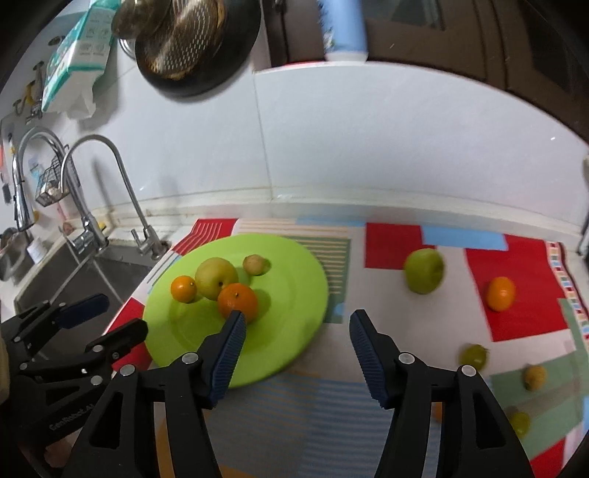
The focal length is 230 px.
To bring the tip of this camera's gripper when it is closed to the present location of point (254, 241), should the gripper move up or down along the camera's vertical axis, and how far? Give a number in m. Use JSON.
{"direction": "up", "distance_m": 0.052}

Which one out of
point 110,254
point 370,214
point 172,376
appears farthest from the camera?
point 110,254

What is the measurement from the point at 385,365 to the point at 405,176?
0.293m

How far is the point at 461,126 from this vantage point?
215 mm

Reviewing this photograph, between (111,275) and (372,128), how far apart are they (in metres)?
0.548

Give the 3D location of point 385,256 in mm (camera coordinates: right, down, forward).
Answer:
(113, 5, 279)

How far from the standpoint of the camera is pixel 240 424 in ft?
0.468

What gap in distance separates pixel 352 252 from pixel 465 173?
218 millimetres

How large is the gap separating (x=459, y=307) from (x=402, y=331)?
0.082 meters

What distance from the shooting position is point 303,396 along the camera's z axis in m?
0.161

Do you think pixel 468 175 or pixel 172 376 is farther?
pixel 468 175

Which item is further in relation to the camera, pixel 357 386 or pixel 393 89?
pixel 393 89

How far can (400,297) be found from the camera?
231 mm

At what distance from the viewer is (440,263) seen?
20.9 centimetres

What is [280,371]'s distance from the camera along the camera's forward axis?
0.595ft

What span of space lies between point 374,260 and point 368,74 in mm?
245

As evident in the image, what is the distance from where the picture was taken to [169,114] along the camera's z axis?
0.293 meters

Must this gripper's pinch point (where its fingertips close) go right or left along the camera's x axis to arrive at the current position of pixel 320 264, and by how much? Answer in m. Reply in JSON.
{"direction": "right", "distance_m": 0.025}

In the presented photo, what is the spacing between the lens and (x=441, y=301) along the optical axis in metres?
0.216

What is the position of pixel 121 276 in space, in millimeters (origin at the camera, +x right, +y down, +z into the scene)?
(-352, 47, 352)

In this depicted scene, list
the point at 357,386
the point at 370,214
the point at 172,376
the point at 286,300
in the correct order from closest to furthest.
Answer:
the point at 172,376, the point at 357,386, the point at 286,300, the point at 370,214

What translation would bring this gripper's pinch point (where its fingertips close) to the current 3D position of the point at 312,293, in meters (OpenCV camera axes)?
(0.014, 0.006, 0.102)

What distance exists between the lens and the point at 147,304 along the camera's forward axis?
0.232 m

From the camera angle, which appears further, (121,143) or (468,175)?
(121,143)

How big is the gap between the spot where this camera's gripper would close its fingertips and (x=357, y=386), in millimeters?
96

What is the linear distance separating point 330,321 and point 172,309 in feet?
0.610

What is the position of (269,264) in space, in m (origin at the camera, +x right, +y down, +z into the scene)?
(-0.035, 0.015, 0.286)
